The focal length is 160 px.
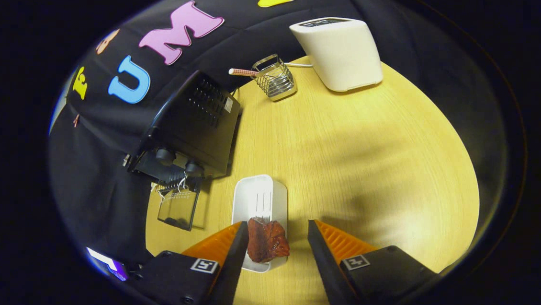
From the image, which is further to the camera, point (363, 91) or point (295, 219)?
point (363, 91)

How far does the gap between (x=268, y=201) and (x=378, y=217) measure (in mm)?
158

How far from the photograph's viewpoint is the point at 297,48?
0.511 metres

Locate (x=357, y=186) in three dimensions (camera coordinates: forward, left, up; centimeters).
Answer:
(17.6, -11.3, -4.9)

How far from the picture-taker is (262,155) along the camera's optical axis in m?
0.306

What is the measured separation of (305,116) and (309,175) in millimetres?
138

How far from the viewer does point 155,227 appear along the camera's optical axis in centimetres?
48.8

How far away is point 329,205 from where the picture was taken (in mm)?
186

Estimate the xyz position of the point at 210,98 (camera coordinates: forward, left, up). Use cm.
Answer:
(33.2, 14.2, 14.7)

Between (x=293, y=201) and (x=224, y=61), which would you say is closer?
(x=293, y=201)

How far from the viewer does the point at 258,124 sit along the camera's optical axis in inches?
14.56

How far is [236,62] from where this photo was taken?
557 millimetres

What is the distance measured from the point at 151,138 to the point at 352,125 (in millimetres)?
328

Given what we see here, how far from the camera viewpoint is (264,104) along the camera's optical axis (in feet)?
1.338

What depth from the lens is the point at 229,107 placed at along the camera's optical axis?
15.35 inches

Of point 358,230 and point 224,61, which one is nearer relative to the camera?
point 358,230

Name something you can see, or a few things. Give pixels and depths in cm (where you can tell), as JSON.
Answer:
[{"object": "lowered door", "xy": [178, 208]}, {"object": "toaster oven", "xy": [189, 128], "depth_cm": 26.4}, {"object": "white tray", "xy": [260, 201], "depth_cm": 23.2}]

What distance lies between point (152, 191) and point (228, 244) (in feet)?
2.938
